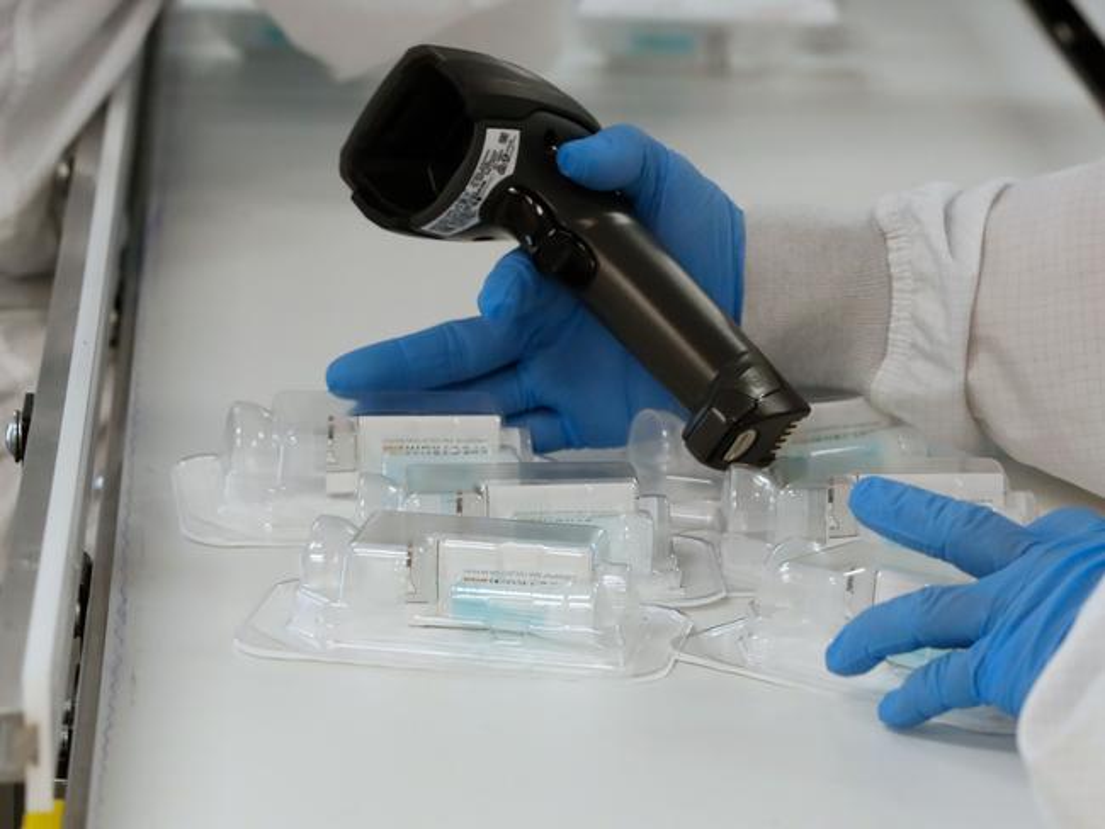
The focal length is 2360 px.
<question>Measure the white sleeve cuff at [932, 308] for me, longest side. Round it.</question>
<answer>~9 cm</answer>
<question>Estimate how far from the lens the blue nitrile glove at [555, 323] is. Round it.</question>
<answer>~88 cm</answer>
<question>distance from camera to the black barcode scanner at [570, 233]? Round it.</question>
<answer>~85 cm</answer>
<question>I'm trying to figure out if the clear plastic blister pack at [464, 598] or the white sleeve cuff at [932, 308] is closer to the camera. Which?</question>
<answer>the clear plastic blister pack</answer>
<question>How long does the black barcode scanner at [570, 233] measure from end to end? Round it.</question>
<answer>~19 cm</answer>
